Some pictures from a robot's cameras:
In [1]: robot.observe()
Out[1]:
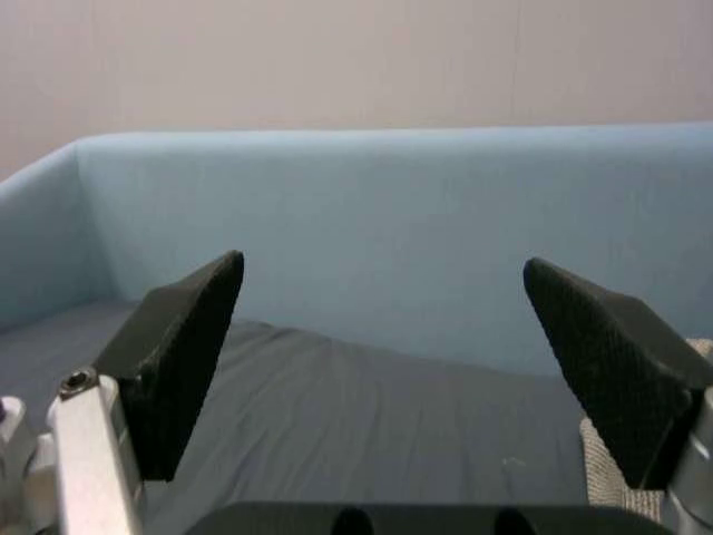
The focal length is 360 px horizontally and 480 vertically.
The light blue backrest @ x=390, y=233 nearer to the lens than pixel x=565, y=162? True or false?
False

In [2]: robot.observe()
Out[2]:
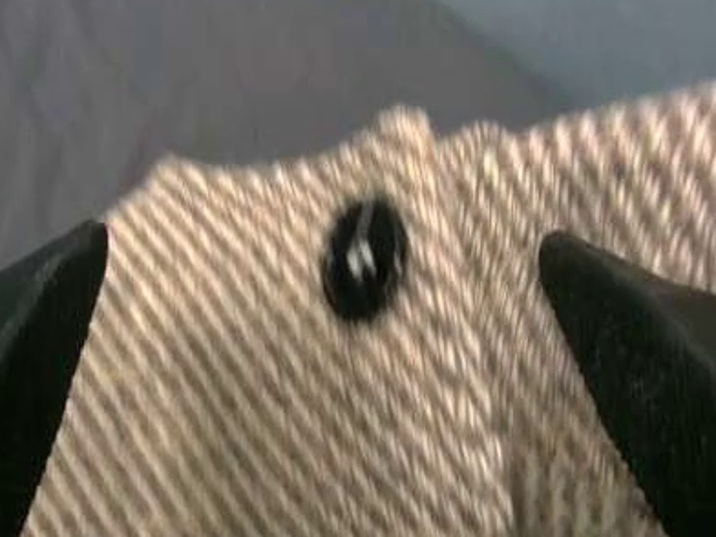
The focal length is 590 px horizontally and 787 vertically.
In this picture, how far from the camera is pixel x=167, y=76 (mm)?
The camera is 314 millimetres from pixel x=167, y=76.

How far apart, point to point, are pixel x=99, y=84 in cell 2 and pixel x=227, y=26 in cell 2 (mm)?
Estimated: 84 millimetres.

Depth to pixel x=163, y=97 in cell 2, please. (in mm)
About 309 millimetres.

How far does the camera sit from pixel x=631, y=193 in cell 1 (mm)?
Its depth is about 658 millimetres.

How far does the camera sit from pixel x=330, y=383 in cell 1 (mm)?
It's roughly 662 millimetres from the lens.

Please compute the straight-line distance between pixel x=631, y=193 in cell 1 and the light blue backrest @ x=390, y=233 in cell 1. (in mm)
Around 453 millimetres.

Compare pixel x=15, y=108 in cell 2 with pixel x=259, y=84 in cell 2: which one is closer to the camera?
Pixel x=15, y=108 in cell 2, by the look of it.

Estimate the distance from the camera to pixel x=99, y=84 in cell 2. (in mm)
Depth: 295 millimetres.

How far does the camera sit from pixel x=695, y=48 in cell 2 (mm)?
I'd estimate 424 millimetres.

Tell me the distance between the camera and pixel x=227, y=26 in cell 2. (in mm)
Close to 346 millimetres.

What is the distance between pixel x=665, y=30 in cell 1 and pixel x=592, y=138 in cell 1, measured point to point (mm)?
Best guess: 238 millimetres.

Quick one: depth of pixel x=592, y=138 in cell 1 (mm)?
679 millimetres, roughly.

